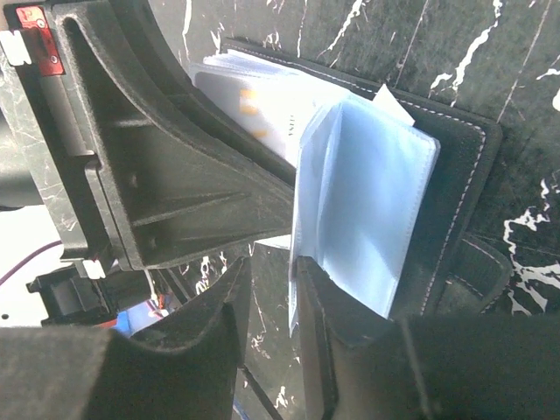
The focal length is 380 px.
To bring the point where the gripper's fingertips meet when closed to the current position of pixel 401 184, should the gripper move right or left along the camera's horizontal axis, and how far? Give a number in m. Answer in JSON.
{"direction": "right", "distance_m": 0.046}

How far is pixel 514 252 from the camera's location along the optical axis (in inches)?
4.91

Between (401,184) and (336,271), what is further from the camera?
(336,271)

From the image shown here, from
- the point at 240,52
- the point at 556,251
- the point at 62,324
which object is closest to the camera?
the point at 556,251

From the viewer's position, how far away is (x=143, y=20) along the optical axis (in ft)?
0.50

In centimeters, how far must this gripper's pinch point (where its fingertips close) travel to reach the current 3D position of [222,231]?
3.1

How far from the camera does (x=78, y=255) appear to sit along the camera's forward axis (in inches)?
5.72

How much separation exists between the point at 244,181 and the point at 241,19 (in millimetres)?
100

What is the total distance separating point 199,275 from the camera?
38.4 cm

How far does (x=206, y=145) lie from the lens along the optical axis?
140 mm

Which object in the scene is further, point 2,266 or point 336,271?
point 2,266

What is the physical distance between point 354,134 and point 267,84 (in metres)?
0.05

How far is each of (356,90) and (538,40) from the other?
0.214 ft

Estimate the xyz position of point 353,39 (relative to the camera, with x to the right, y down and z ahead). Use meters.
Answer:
(0.029, -0.067, 0.148)

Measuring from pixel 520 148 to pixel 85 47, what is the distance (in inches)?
5.35

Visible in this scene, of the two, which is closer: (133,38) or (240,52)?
(133,38)

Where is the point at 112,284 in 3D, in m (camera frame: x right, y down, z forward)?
(-0.213, 0.095, 0.479)

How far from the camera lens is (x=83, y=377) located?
3.0 cm

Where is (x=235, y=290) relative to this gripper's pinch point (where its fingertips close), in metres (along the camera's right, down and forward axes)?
(-0.009, 0.001, -0.047)

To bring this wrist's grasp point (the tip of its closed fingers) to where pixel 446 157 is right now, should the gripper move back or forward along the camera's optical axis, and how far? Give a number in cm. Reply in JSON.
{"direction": "back", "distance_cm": 1.9}

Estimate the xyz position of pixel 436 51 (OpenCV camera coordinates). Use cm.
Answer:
(5.1, -5.2, 12.5)

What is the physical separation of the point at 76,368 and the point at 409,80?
0.445 ft

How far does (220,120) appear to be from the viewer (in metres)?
0.17

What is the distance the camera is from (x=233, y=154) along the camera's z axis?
148 mm

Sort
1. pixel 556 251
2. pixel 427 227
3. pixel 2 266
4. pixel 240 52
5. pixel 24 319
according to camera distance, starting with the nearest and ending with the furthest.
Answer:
pixel 556 251 → pixel 427 227 → pixel 240 52 → pixel 24 319 → pixel 2 266

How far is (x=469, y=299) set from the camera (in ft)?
0.47
